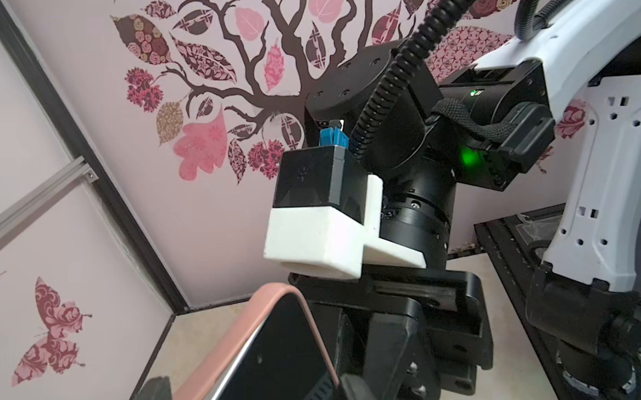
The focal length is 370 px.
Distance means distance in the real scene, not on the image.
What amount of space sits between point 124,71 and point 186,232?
370mm

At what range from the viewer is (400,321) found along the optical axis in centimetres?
18.2

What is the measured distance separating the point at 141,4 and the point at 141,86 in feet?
0.478

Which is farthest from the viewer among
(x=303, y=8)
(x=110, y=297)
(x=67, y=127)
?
(x=110, y=297)

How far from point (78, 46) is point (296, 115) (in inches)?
18.16

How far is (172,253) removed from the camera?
2.914ft

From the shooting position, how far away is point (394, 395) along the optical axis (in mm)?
176

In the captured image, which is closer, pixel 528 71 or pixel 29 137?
pixel 528 71

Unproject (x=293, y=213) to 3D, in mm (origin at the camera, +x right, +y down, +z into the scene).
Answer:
(-12, 5, 147)

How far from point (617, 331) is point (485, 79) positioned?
0.280 m

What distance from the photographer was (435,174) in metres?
0.267

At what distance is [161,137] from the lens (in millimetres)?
739

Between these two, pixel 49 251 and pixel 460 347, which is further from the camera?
pixel 49 251

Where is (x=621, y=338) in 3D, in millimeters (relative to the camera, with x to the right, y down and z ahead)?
(275, 122, 412)

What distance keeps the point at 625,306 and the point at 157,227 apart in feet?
2.677

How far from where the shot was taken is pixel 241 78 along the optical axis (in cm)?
67.5

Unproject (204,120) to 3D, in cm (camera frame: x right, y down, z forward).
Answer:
(-24.0, -15.2, 71.8)

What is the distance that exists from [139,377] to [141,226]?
32.6 cm

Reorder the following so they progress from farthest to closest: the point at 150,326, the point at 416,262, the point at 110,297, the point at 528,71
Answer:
the point at 150,326, the point at 110,297, the point at 528,71, the point at 416,262

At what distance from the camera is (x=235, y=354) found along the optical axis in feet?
0.356

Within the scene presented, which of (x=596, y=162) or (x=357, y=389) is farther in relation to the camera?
(x=596, y=162)

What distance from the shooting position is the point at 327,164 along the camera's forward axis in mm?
147

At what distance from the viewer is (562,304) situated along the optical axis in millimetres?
441
